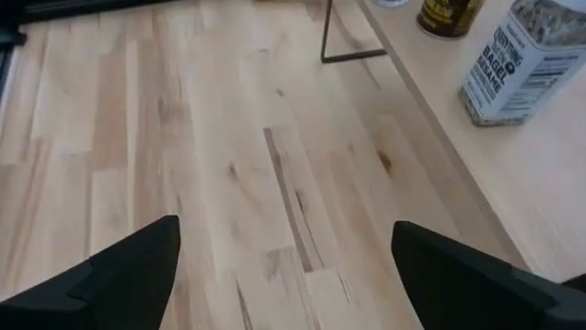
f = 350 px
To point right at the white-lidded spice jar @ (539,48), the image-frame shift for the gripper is up.
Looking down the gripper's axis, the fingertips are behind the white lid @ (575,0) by 0.109 m.
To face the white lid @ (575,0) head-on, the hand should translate 0.160 m right and 0.078 m up.
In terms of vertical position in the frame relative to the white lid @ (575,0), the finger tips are further down.
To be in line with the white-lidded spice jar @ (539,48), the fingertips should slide 0.159 m right.
